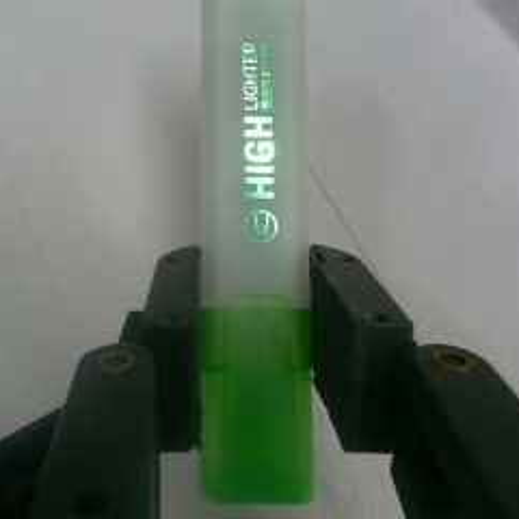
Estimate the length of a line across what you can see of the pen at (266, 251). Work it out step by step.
True size ≈ 2.0 cm
Endpoints: (202, 251), (308, 251)
Size in pixels = 308 − 202 = 106 px
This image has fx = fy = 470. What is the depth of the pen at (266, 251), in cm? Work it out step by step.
Distance = focal length × true size ÷ size in pixels = 470 × 2.0 ÷ 106 = 8.9 cm
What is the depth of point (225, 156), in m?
0.088
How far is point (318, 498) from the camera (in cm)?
12.7
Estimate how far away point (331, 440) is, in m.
0.131
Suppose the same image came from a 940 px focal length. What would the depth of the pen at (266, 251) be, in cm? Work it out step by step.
Distance = focal length × true size ÷ size in pixels = 940 × 2.0 ÷ 106 = 17.7 cm
